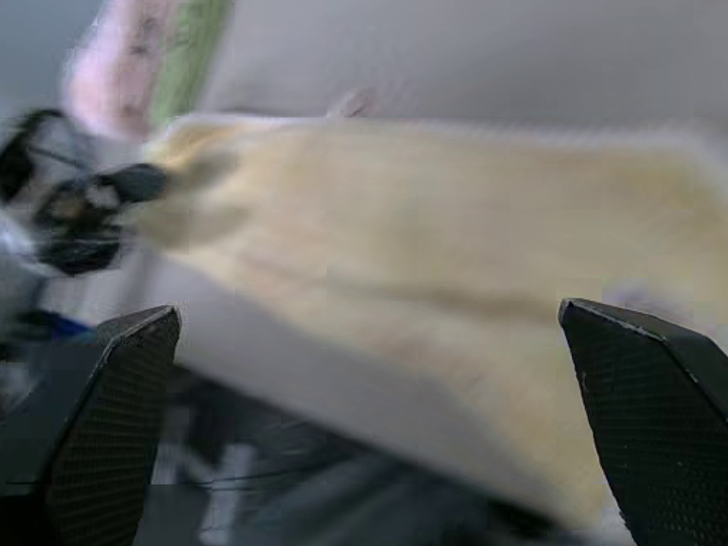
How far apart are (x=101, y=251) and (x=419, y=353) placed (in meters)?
0.244

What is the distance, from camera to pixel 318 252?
30.0cm

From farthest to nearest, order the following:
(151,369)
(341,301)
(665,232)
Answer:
(341,301), (665,232), (151,369)

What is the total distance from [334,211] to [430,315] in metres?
0.091

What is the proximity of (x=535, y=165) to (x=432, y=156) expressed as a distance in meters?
0.055

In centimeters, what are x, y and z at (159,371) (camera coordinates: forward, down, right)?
(8.9, 1.6, -3.3)

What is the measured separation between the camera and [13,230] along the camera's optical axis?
34.0cm

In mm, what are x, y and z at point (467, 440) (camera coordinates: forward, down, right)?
(212, 62, 38)

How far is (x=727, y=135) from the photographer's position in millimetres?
175

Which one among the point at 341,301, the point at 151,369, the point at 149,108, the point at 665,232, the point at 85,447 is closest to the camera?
the point at 85,447

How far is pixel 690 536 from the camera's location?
0.071m

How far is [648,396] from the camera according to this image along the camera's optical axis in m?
0.080

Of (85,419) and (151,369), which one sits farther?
(151,369)

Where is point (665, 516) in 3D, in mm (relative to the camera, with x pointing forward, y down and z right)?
(75, 32, 39)

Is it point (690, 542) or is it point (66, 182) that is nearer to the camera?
point (690, 542)

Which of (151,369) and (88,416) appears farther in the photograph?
(151,369)

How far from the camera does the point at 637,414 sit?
0.270ft

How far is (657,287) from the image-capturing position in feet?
0.582

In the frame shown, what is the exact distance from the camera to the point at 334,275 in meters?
0.288

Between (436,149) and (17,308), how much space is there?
34.7 cm

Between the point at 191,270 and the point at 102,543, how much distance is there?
1.184ft

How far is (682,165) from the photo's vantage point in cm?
18.2

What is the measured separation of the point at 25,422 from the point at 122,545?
23 mm
